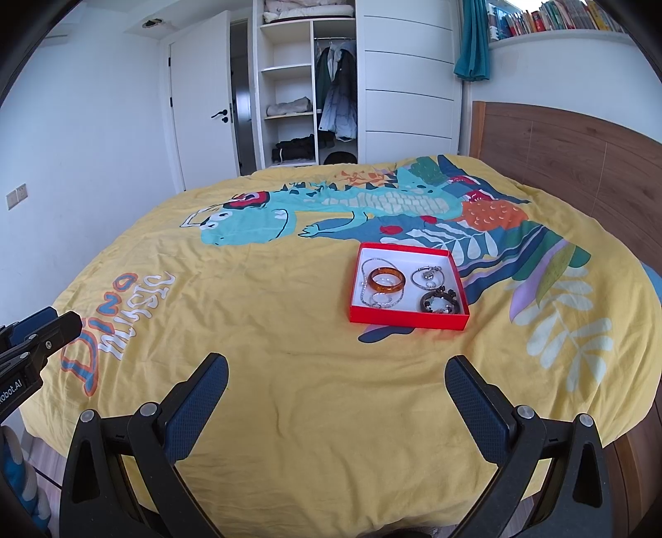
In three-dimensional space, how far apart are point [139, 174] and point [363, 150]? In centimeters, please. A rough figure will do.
192
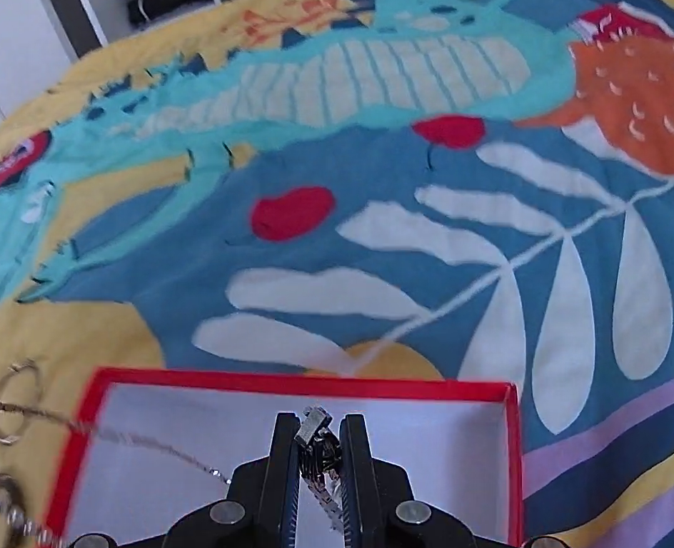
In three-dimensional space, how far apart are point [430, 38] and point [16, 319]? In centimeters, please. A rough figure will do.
54
